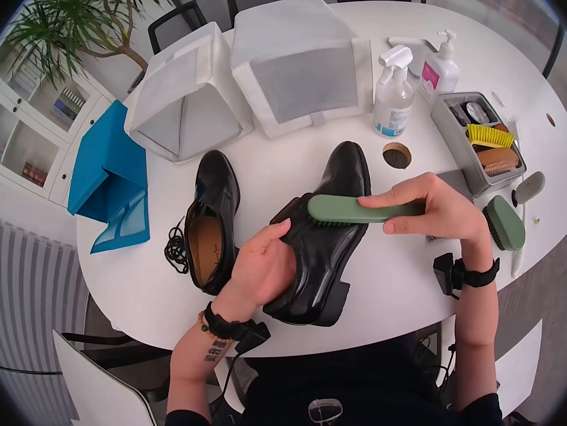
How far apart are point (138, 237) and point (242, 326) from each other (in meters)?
0.364

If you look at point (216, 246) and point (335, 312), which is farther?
point (216, 246)

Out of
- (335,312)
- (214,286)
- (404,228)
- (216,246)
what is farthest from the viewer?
(216,246)

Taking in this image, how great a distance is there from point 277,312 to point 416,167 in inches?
13.79

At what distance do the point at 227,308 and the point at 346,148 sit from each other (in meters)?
0.304

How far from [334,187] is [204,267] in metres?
0.255

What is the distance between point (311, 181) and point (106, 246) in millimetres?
555

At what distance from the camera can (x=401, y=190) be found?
0.735ft

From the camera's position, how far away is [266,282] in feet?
0.921

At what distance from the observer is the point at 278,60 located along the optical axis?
0.275 meters

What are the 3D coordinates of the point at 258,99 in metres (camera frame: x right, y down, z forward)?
(-0.044, -0.195, 0.337)

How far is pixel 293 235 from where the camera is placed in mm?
273

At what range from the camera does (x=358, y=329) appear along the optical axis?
0.992 feet

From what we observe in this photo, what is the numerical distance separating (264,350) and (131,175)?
1.695 ft

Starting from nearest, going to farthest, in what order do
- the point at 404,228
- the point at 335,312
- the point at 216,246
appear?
the point at 404,228, the point at 335,312, the point at 216,246

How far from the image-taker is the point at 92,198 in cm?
50.9

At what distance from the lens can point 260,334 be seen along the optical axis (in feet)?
0.933

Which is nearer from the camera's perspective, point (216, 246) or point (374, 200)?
point (374, 200)

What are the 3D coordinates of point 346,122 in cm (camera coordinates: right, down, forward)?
(13.0, -18.6, 40.9)

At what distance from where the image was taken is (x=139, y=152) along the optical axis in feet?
1.704

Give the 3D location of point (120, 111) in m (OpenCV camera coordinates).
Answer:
(-0.488, -0.299, 0.459)

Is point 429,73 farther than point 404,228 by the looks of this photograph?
Yes

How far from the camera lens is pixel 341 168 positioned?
1.055ft
